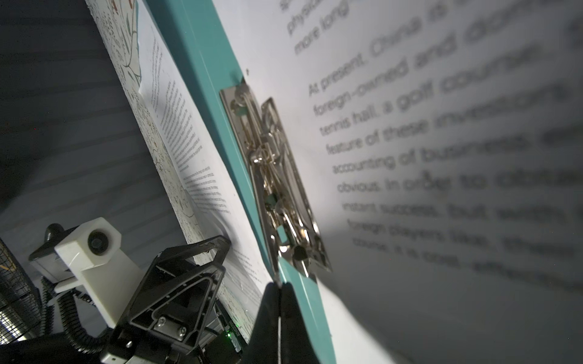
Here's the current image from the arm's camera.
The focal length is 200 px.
How far from the camera would you say the spot at pixel [80, 265] is in mm? -> 163 mm
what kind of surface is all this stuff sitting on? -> a light tabletop with a dark squiggly pattern
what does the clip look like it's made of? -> It looks like shiny silver metal.
If you measured from the camera, would the spot at pixel [109, 352] or the spot at pixel [229, 114] be closer? -> the spot at pixel [229, 114]
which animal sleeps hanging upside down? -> a bat
dist the spot at pixel [97, 124] to the spot at pixel [291, 220] in mm? -> 603 mm
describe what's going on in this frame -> A close, tilted view of a teal clipboard with a metal clip and printed pages, with gripper fingertips at the bottom edge. Another printed sheet lies on the patterned surface beyond it. At the lower left there's a second gripper with black, angular parts and a white camera-like unit, against a dark grey ridged background.
How far are the metal clip at [277, 176] and the spot at pixel [61, 206] from each other in mm? -> 631 mm
